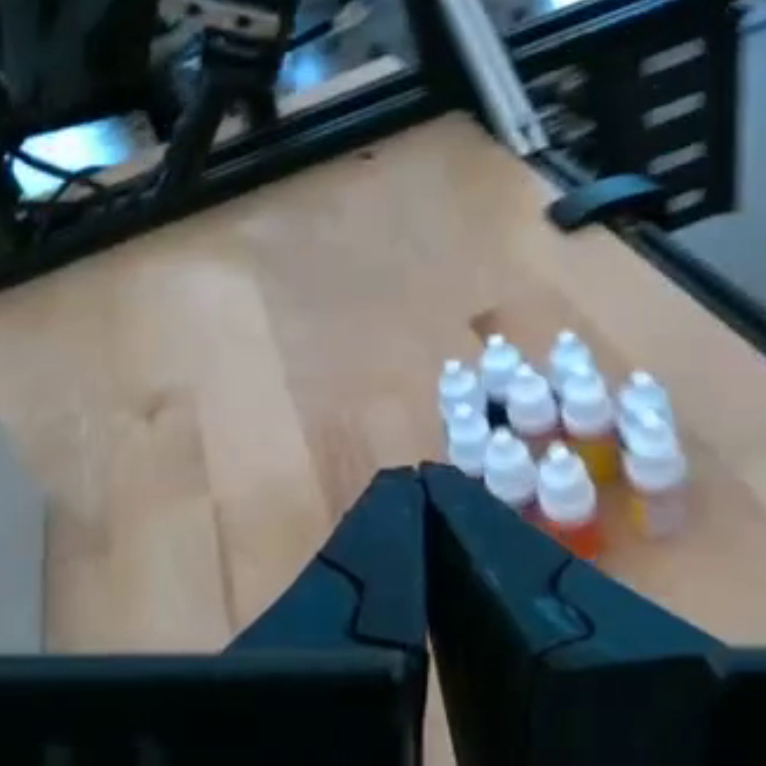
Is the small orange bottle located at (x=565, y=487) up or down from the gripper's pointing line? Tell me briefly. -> The gripper should go down.
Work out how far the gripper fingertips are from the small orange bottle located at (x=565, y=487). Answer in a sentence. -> From the fingertips, the distance to the small orange bottle located at (x=565, y=487) comes to 141 mm.
